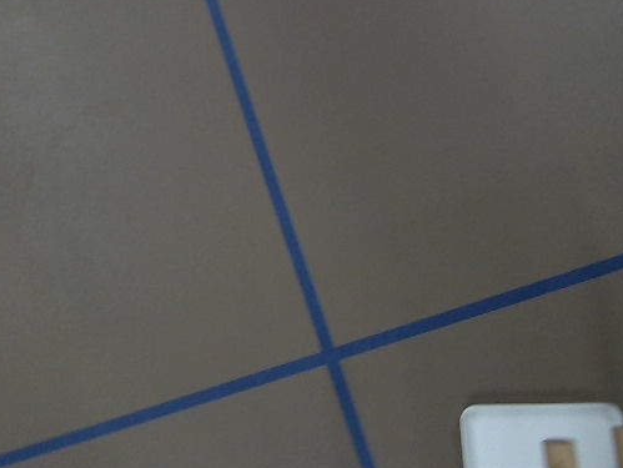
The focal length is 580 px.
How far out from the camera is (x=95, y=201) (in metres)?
0.48

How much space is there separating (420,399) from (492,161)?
0.18 m

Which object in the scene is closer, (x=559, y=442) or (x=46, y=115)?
(x=559, y=442)

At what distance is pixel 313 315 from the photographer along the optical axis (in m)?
0.44

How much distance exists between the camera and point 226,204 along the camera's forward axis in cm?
46.4

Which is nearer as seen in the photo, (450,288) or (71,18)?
(450,288)

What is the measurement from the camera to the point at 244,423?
1.430ft

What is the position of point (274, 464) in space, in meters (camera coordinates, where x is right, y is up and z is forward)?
(-0.027, -0.169, 0.427)

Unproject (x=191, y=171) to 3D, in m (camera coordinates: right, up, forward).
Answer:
(-0.097, 0.051, 0.473)

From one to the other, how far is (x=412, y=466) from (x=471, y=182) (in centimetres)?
20.9

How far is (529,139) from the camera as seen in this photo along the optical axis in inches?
16.84

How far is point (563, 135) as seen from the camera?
42.4 centimetres

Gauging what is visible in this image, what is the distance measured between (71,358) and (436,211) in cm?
30.9

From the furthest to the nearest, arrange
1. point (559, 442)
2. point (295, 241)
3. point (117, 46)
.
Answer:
point (117, 46) > point (295, 241) > point (559, 442)

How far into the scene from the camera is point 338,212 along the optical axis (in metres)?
0.45

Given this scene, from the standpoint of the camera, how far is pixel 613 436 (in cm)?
38.5

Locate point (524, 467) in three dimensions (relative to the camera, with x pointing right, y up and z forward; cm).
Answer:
(14.6, -15.9, 39.4)

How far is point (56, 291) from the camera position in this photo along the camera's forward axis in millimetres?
479

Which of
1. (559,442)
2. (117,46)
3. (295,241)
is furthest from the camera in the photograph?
(117,46)

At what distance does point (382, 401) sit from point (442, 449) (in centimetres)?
5.3

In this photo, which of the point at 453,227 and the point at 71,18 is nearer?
the point at 453,227

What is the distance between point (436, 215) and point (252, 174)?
14.7 cm

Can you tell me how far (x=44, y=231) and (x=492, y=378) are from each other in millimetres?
374
